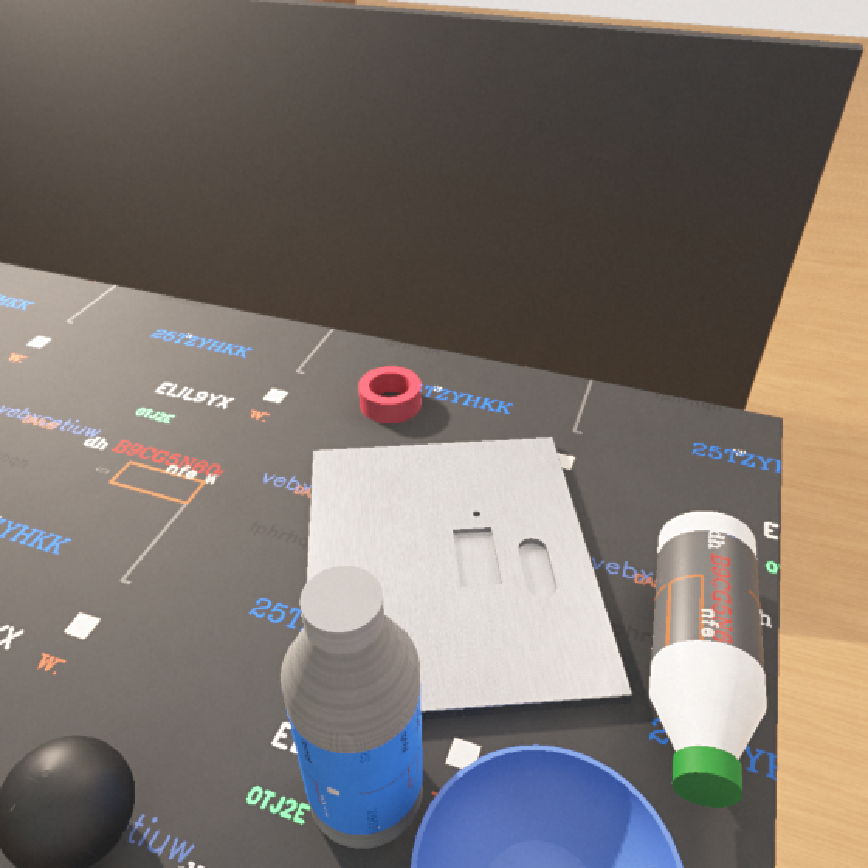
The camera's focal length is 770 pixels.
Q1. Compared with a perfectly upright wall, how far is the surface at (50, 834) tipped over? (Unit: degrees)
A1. about 40°

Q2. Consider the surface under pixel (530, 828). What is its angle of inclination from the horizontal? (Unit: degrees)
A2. about 29°

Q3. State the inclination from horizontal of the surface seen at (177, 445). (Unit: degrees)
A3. about 0°

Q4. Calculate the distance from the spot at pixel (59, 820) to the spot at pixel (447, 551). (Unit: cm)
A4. about 25 centimetres

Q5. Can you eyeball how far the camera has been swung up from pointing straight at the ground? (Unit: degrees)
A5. about 50°

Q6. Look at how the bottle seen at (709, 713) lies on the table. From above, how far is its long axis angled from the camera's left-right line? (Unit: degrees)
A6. about 75°

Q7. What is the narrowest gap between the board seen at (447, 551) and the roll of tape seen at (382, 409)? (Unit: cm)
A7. about 4 centimetres

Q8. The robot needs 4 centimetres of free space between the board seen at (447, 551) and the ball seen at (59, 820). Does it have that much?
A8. yes

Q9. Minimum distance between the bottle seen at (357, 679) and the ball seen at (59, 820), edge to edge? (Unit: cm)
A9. about 8 centimetres

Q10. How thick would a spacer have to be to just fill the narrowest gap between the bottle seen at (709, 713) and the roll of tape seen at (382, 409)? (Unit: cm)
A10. about 21 centimetres

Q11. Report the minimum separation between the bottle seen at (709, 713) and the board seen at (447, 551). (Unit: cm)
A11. about 1 centimetre

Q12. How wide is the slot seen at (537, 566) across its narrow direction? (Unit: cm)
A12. about 2 centimetres

